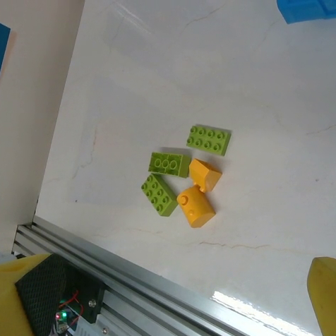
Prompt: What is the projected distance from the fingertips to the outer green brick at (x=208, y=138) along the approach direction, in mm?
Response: approx. 295 mm

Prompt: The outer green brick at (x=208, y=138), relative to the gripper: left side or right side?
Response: right

